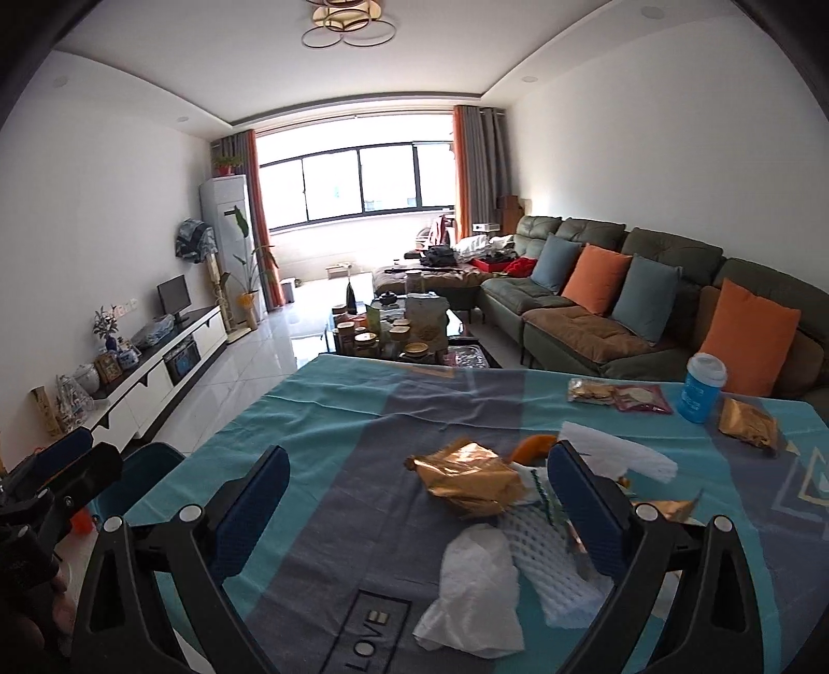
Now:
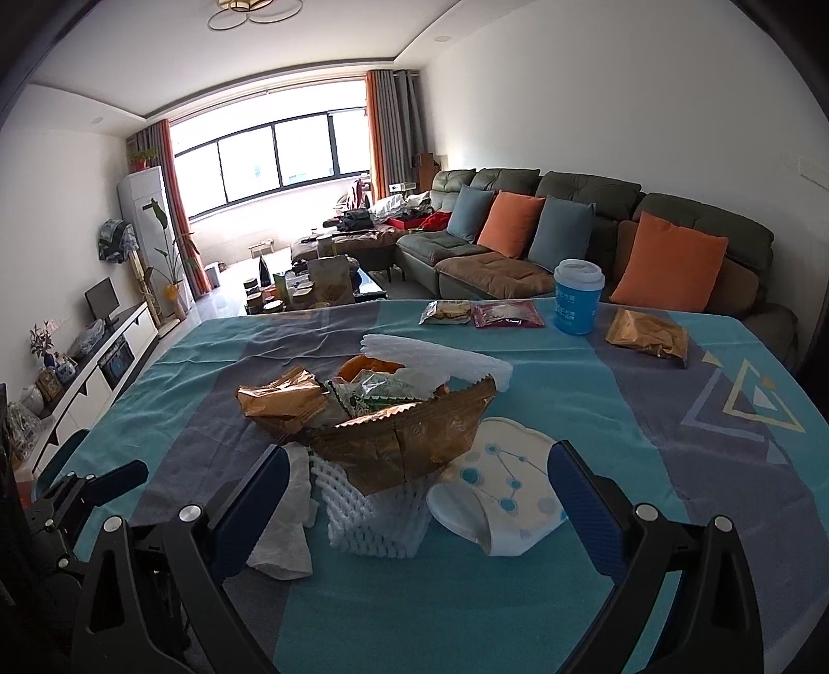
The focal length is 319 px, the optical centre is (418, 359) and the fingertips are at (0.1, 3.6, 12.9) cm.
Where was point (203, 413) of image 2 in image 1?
[353, 474]
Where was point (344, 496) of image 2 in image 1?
[562, 583]
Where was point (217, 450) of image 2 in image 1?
[385, 523]
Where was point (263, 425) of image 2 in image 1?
[448, 504]
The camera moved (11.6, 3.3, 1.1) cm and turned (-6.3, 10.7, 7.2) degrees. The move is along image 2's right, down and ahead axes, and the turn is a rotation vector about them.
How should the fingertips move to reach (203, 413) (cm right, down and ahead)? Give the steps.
In image 1: (353, 474)
Lens distortion: too large to triangulate
Estimated depth ≈ 26.5 cm
Right of the camera ≈ -21.6 cm
Down from the camera ≈ 5.5 cm
From the fingertips = (right, down, depth) - fingertips = (-21.6, 5.5, 26.5) - (0.1, 3.6, 12.9) = (-21.7, 1.9, 13.6) cm
Between the fingers? no
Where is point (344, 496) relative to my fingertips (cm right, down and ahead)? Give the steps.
In image 1: (562, 583)
Lens distortion: too large to triangulate
Estimated depth ≈ 16.9 cm
Right of the camera ≈ -4.3 cm
Down from the camera ≈ 7.9 cm
From the fingertips = (right, down, depth) - fingertips = (-4.3, 7.9, 16.9) - (0.1, 3.6, 12.9) = (-4.4, 4.3, 4.0) cm
Between the fingers? no
